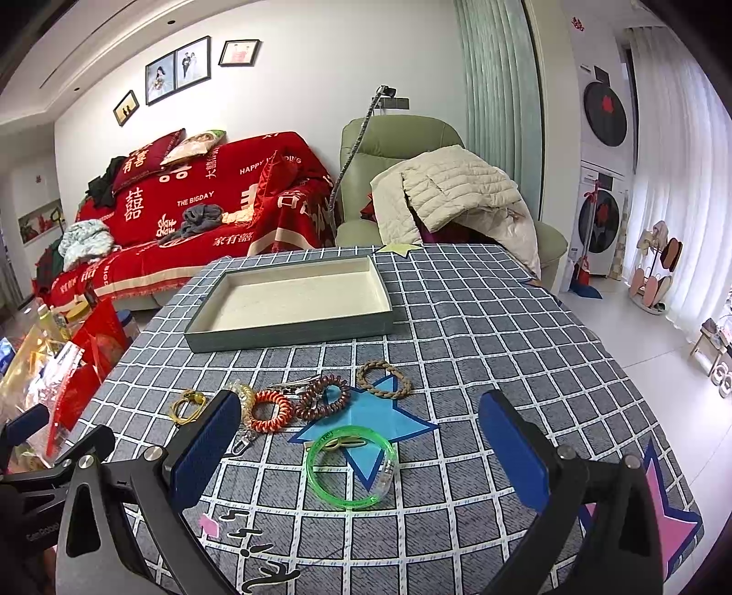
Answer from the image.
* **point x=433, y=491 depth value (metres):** 0.189
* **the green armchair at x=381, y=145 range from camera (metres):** 1.321
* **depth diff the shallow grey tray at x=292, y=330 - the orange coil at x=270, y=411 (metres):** 0.078
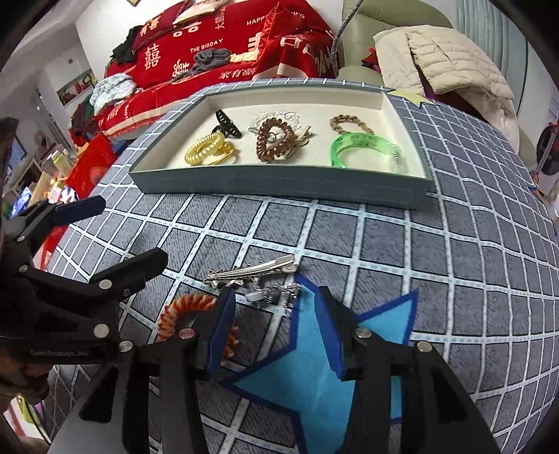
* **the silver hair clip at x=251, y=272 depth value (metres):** 0.142
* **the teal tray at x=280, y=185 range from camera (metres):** 0.167
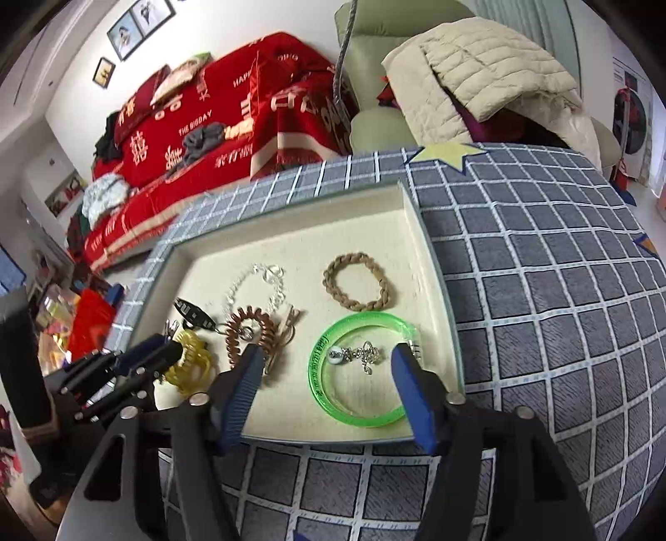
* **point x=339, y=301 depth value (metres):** 0.196
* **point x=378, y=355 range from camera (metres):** 0.162
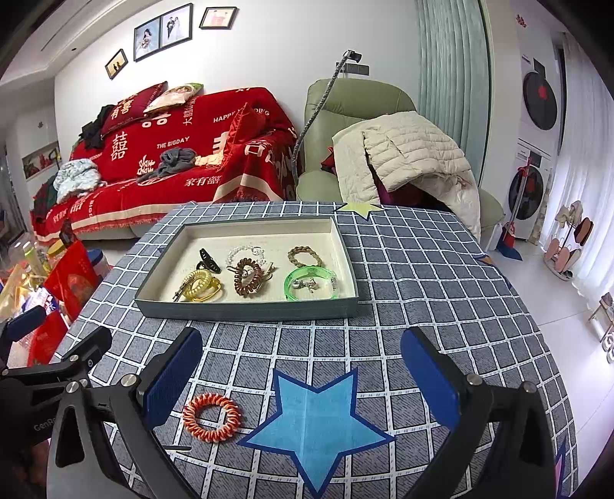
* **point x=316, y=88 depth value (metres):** 1.105
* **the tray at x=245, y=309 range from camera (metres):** 0.264
